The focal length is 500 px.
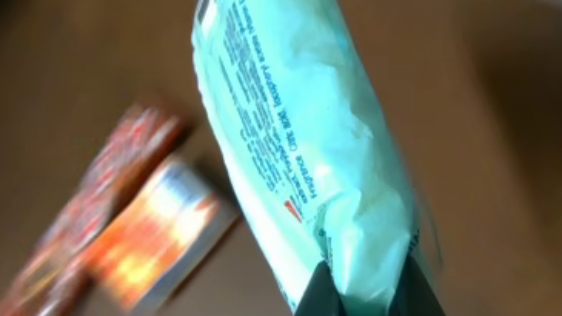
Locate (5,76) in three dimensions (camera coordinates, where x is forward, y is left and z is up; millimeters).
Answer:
(430, 217, 66)

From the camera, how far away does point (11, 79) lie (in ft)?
1.401

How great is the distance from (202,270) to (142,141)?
95 mm

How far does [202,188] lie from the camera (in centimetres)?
31.3

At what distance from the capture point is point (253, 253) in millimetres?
321

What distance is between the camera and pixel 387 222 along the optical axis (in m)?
0.084

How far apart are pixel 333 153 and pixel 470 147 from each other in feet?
0.773

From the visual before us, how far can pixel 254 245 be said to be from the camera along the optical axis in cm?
32.2

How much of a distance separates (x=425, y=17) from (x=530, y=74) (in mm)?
82

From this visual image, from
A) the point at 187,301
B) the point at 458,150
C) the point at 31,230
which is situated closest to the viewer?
the point at 458,150

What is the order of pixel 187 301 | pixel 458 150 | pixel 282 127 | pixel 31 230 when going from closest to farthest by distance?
pixel 282 127
pixel 458 150
pixel 187 301
pixel 31 230

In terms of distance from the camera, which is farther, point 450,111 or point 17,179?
point 17,179

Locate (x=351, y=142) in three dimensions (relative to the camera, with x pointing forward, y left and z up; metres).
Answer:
(0.088, -0.013, 0.003)

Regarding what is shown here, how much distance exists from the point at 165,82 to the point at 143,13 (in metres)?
0.070

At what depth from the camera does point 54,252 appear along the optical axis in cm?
34.4

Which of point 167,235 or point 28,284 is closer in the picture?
point 167,235

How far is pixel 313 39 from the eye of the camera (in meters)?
0.095

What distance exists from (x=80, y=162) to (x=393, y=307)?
0.342 meters

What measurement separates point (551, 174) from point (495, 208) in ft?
0.131

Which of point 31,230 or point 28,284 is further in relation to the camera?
point 31,230

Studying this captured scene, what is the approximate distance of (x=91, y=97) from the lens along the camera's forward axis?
1.305 feet

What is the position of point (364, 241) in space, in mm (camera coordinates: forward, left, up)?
(83, -14, -14)

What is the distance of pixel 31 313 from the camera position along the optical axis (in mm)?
336
